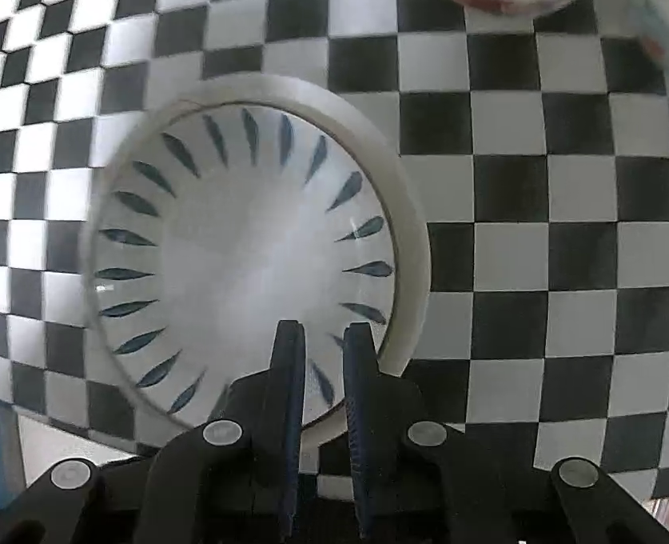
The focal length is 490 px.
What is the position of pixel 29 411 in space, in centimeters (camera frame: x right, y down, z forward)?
(-23.9, 11.9, 32.8)

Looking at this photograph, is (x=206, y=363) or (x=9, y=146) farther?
(x=9, y=146)

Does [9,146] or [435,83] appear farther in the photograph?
[9,146]

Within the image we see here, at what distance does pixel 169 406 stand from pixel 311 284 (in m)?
0.104

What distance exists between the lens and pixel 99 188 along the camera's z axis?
26.2 centimetres

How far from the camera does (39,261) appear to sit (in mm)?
322

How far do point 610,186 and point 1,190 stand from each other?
435 mm

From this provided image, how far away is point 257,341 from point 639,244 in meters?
0.223

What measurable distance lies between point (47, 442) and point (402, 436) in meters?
1.483

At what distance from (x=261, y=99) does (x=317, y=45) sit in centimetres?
7.1

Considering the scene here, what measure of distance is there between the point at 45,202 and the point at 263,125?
0.196 m

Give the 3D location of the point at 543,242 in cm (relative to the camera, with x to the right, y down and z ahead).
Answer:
(11.5, -1.4, 25.5)

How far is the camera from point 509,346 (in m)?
0.260

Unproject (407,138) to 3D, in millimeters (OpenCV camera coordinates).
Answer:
(41, -74, 268)

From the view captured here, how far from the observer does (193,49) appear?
0.963ft

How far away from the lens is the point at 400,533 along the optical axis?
68 millimetres

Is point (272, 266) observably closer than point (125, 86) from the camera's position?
Yes

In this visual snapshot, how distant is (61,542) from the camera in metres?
0.051

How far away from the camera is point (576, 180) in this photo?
249 mm

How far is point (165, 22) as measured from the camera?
298 millimetres

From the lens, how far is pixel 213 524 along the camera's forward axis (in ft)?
0.219
